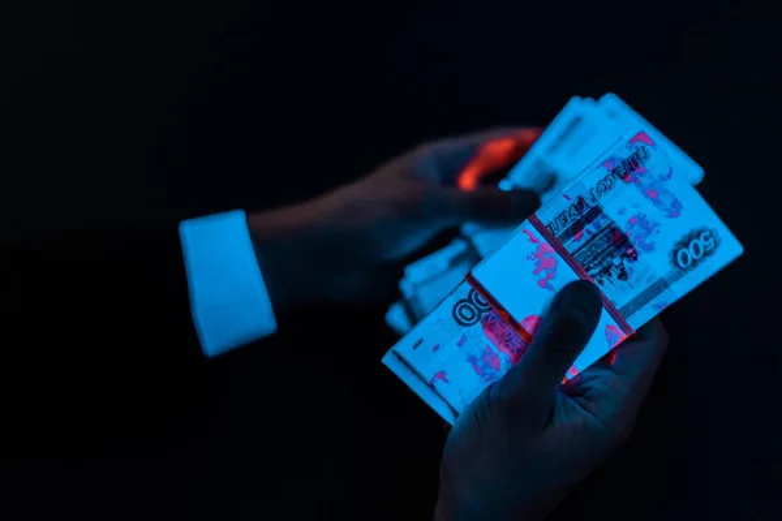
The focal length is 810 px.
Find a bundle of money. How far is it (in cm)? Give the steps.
Location: (558, 248)
Edges: (394, 370), (701, 177)
Apparent span = √((701 - 394)² + (370 - 177)²) = 363 px
Real span ≈ 15.0 cm
Depth = focal length × real span / apparent span = 810 × 15.0 / 363 = 33.5 cm
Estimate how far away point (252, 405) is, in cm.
40.9
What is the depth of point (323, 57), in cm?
42.1
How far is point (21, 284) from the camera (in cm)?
33.6
